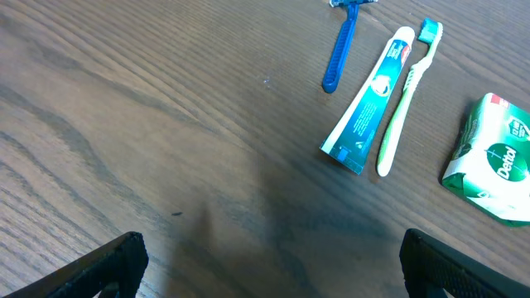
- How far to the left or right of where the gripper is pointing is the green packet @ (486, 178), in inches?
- Right 5.7 in.
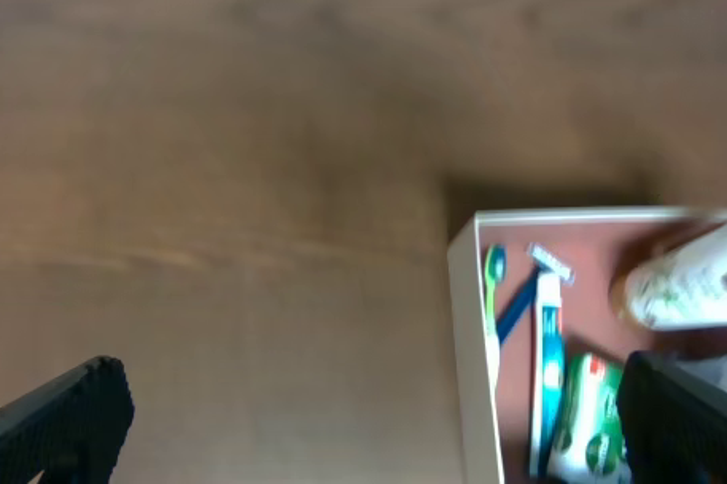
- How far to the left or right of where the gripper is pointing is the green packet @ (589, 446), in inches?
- Right 6.2 in.
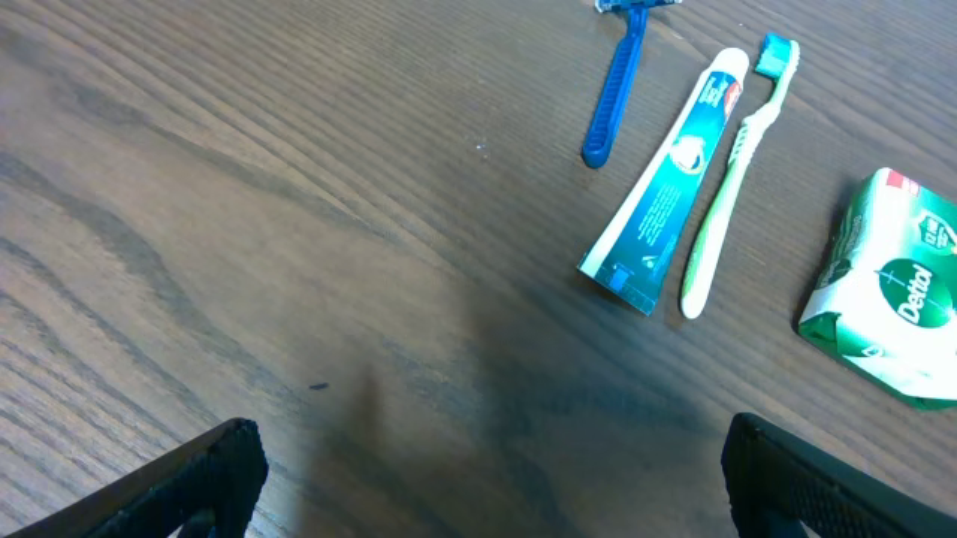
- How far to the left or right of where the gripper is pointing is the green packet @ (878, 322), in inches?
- Right 5.7 in.
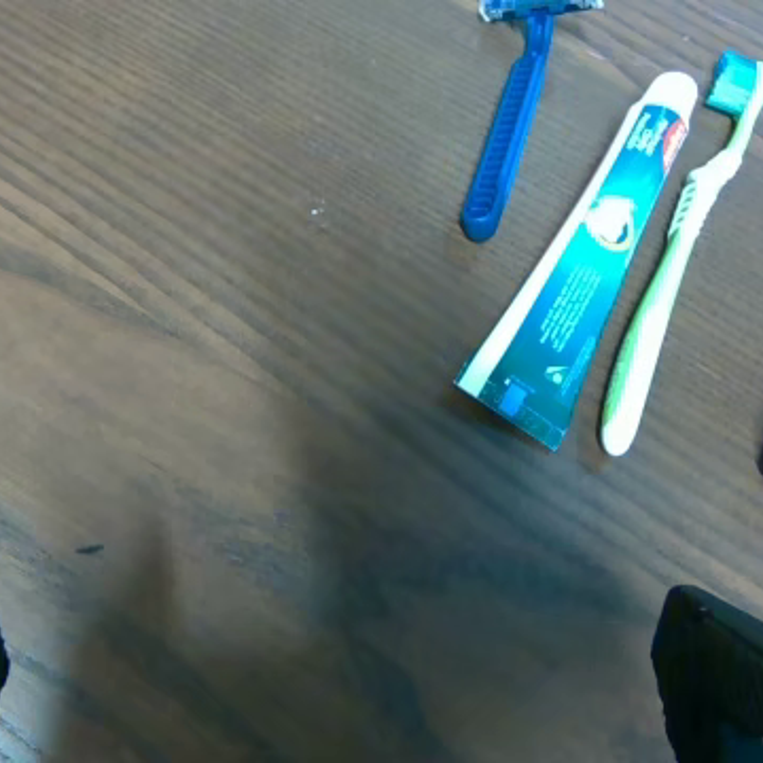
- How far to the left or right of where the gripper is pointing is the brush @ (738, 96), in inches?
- Right 6.2 in.
